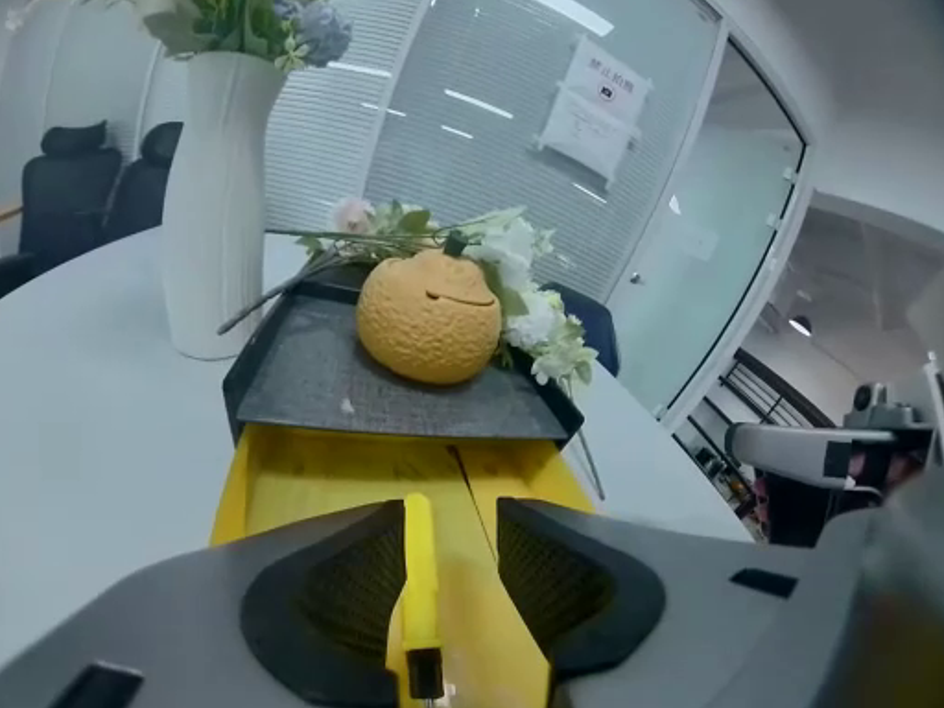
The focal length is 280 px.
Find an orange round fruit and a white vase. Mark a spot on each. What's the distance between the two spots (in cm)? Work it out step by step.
Orange round fruit: pixel (428, 316), depth ≈ 14.4 cm
White vase: pixel (212, 227), depth ≈ 15.3 cm
Gap across the image ≈ 17.6 cm
Depth gap = 15.3 - 14.4 = 0.9 cm
Distance = √(gap across the image² + depth gap²) = √(17.6² + 0.9²) = 17.6 cm
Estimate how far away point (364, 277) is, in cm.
25.2
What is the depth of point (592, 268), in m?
1.062
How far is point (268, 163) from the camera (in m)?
0.758
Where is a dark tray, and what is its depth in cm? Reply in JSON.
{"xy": [306, 360], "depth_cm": 15.6}
